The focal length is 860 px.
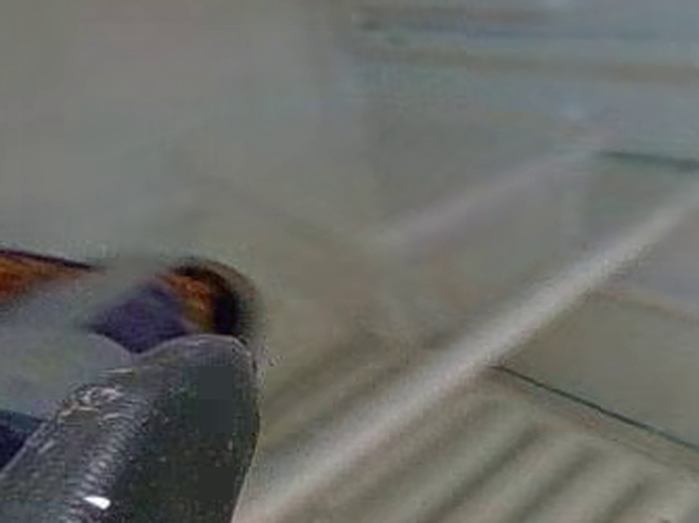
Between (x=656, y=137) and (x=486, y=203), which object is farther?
(x=656, y=137)

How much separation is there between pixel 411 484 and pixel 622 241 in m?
0.196

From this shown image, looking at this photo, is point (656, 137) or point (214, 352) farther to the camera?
point (656, 137)

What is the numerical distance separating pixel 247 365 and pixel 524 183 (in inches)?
8.35

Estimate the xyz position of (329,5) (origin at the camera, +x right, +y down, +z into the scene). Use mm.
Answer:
(-10, -150, 520)

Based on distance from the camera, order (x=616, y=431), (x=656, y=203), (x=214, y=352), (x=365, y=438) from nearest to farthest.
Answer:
(x=214, y=352) → (x=365, y=438) → (x=656, y=203) → (x=616, y=431)

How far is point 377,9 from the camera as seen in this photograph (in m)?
0.494

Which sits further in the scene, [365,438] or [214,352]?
[365,438]

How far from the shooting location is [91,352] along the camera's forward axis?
26.8 cm

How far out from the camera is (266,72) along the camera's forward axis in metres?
0.509

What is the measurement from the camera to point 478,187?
29.2cm

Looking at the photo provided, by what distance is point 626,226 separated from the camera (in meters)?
0.357

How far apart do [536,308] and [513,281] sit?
14 mm

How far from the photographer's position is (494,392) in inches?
20.49

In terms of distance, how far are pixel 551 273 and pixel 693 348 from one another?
161 millimetres

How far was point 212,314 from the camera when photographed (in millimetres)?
297

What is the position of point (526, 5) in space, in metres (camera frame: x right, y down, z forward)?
(0.088, -0.126, 0.423)

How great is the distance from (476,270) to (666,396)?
226 millimetres

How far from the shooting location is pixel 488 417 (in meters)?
0.501

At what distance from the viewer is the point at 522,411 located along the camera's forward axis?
19.70 inches

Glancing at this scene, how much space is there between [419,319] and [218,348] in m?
0.195

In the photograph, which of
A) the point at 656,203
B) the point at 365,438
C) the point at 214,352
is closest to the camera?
the point at 214,352

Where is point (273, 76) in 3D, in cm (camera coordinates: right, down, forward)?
(-4.2, -10.6, 51.1)
